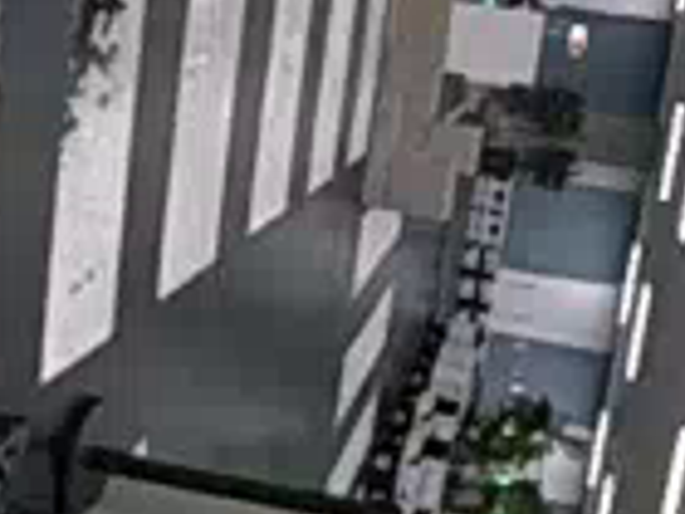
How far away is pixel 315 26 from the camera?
4.610m

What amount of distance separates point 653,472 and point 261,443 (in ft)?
18.588

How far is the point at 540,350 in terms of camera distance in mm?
14201

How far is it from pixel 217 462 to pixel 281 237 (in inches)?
39.32

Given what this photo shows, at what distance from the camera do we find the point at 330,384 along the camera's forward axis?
6748 mm

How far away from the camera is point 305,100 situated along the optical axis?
15.509ft

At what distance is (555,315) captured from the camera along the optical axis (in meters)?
14.077

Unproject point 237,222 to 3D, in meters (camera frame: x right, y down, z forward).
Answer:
(-0.386, -0.135, 4.007)

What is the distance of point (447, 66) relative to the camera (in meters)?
8.686

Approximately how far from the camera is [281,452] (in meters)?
5.654

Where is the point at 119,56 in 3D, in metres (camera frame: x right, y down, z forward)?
(-0.561, -0.513, 2.691)

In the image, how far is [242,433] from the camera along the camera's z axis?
4.773 m

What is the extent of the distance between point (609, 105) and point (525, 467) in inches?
201.19

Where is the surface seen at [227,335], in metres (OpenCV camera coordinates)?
(-0.439, 0.296, 4.213)

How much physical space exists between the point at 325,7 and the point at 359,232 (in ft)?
7.508

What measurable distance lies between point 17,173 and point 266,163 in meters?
2.007

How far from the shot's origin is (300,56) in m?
4.518

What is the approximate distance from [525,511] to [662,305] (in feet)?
8.081
